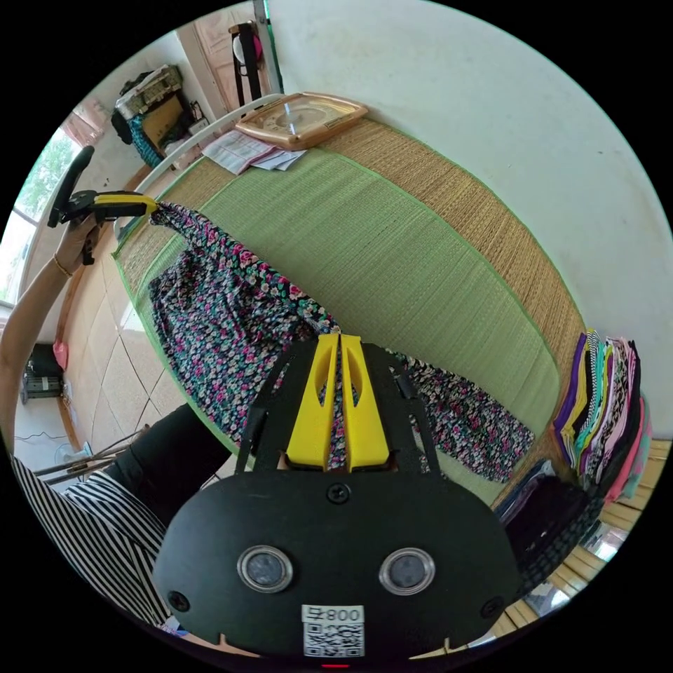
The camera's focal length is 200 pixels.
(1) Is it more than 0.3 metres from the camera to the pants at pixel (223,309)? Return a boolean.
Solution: true
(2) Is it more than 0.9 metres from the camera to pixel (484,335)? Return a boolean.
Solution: false
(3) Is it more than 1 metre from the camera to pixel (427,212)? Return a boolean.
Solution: false
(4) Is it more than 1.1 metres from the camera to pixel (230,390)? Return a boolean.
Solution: false
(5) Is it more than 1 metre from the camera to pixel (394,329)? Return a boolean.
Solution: false
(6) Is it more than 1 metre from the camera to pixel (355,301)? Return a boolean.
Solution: false
